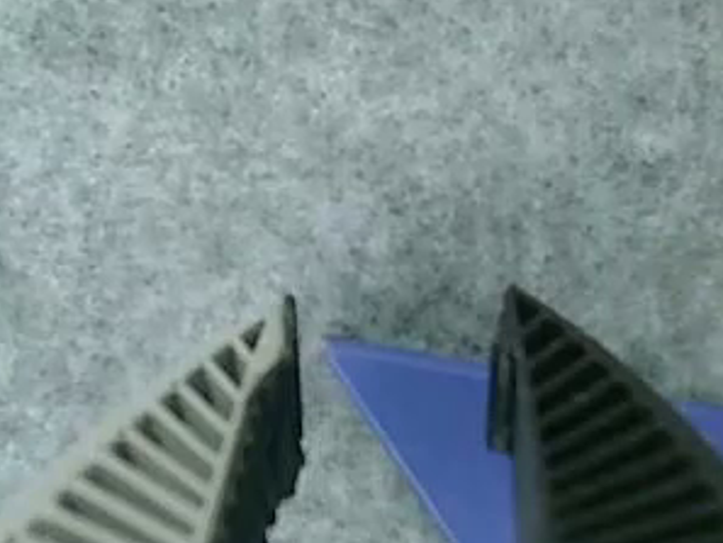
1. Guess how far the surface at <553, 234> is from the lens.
roughly 160 mm
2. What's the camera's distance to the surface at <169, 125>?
roughly 159 mm
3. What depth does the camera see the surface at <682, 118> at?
roughly 161 mm
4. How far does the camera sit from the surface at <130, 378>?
roughly 162 mm
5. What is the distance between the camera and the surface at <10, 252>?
roughly 161 mm
